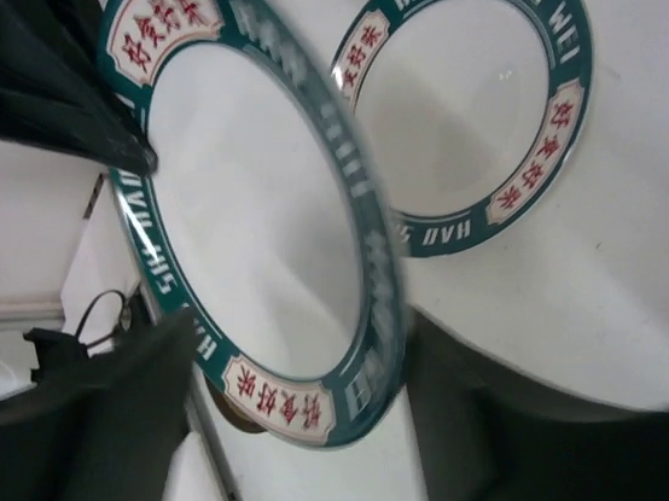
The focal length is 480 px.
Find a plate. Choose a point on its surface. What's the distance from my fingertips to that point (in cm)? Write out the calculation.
Where the fingertips would meet: at (297, 314), depth ≈ 14.9 cm
Plate: at (469, 98), depth ≈ 26.9 cm
Ahead = object depth − fingertip depth = 26.9 − 14.9 = 12.0 cm
Right of the fingertips ≈ 9.3 cm
Down from the fingertips ≈ -10.6 cm
Total distance = √(ahead² + right² + down²) = √(12.0² + 9.3² + (-10.6)²) = 18.5 cm
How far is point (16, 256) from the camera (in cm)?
72.9
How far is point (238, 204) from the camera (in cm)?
18.9
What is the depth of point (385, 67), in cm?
31.3
